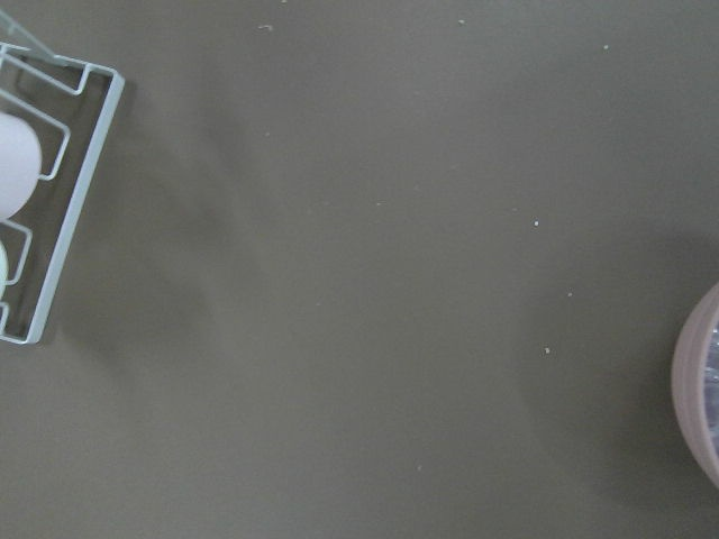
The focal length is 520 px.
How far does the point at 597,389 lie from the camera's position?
39.4 centimetres

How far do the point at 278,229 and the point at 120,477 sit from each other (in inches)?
8.94

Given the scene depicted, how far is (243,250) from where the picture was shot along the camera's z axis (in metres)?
0.416

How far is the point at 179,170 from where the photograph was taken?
1.394 ft

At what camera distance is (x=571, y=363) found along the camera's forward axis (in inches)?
15.64

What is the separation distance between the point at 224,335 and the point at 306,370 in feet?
0.230

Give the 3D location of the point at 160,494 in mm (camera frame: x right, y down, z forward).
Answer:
(-153, 170, 400)

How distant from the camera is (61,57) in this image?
16.96 inches

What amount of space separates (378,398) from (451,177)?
0.597ft

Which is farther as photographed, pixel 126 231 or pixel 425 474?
pixel 126 231

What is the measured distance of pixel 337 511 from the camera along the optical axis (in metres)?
0.394

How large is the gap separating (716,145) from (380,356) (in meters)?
0.312

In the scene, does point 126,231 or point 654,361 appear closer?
point 654,361

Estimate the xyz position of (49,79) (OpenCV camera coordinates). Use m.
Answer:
(-0.256, -0.159, 0.429)

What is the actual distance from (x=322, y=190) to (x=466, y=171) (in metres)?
0.115

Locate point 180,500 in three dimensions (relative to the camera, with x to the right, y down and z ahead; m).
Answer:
(-0.137, 0.174, 0.399)

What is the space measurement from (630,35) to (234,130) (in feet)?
1.084

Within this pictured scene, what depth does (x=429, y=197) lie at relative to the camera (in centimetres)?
41.5

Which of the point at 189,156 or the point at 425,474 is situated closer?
the point at 425,474

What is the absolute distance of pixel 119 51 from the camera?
437 mm

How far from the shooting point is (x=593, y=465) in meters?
0.389
